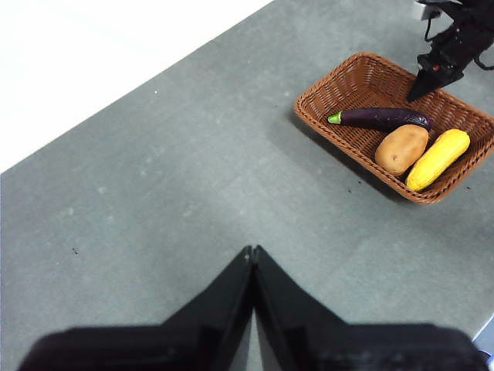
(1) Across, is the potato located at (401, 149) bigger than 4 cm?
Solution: Yes.
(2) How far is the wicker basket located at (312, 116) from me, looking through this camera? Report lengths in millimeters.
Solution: 651
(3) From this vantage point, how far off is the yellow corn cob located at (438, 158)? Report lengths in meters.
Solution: 0.523
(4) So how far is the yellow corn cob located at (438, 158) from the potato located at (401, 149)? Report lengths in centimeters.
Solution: 5.2
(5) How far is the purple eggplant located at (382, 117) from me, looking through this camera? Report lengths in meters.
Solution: 0.593
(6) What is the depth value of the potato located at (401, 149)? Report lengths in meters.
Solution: 0.540
